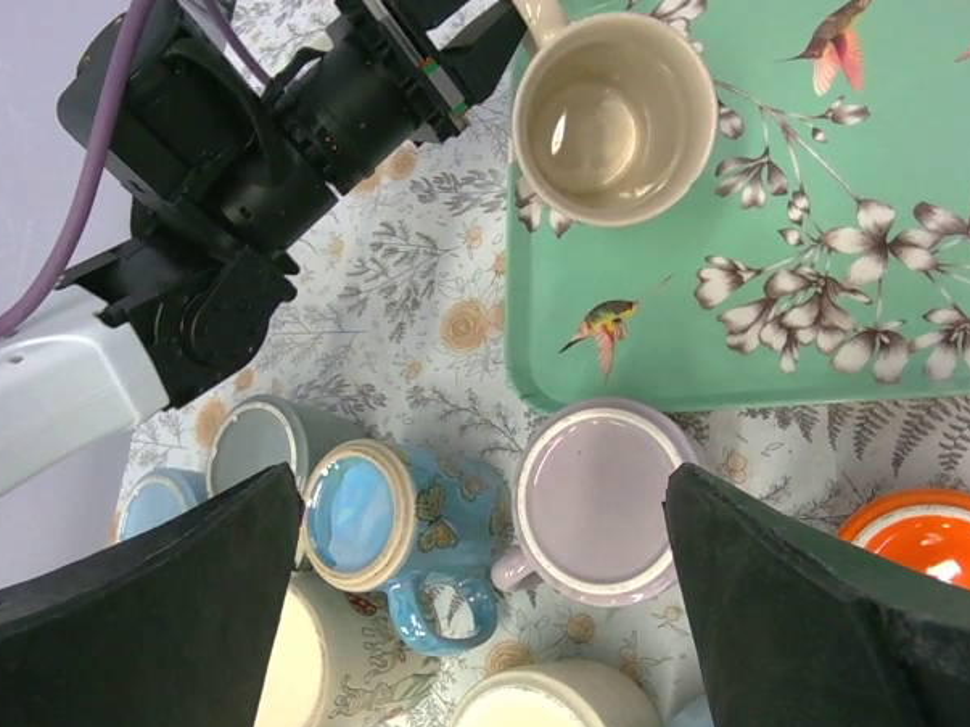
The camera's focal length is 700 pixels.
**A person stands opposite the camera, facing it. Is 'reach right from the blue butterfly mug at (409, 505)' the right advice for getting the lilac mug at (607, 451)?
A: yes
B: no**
B

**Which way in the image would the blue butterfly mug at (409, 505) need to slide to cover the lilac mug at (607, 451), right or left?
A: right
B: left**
A

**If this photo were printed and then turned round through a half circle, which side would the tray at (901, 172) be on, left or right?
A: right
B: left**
B

